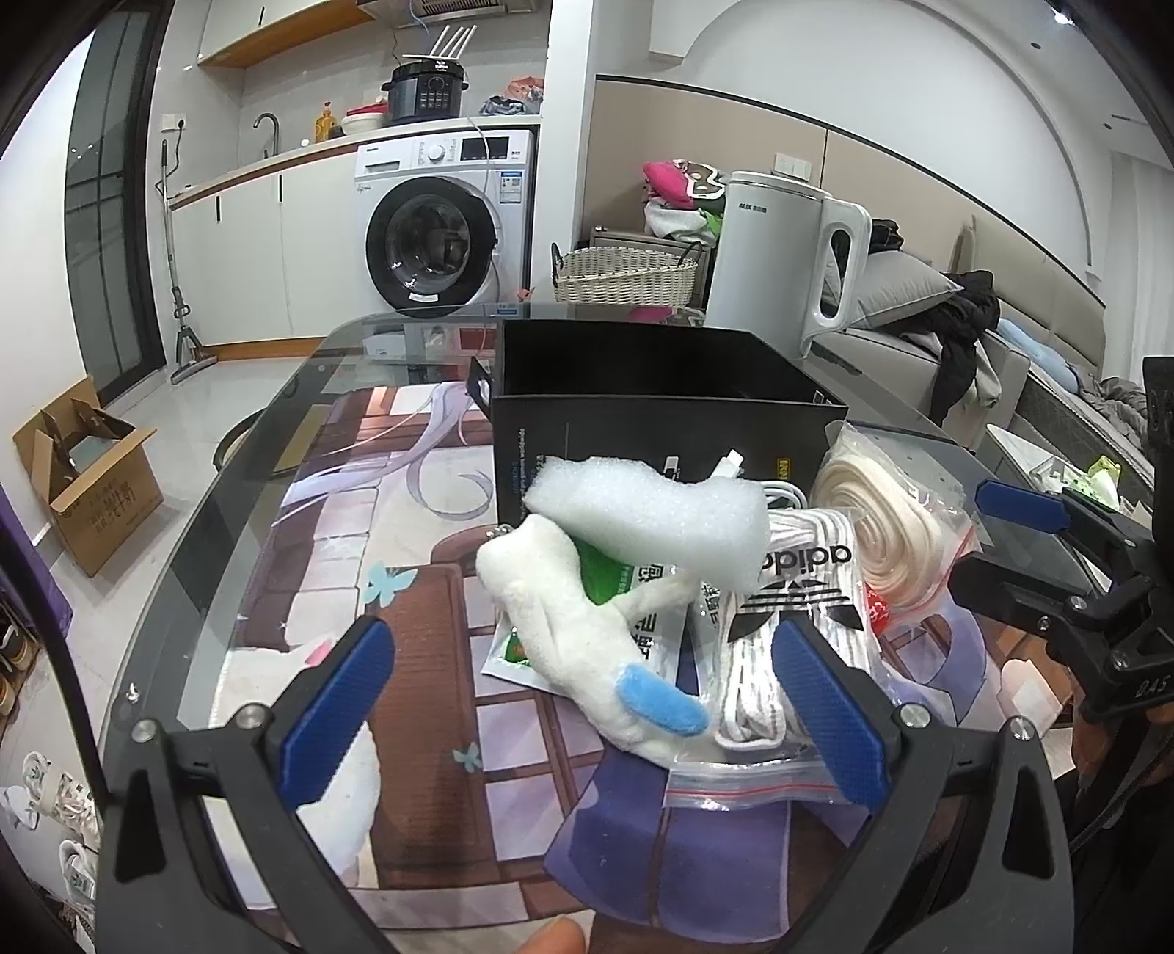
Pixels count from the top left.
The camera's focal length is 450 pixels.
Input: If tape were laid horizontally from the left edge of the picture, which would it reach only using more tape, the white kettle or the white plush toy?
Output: The white kettle
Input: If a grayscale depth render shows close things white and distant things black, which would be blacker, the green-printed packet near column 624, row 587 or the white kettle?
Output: The white kettle
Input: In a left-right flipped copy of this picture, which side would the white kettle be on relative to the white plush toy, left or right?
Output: Left
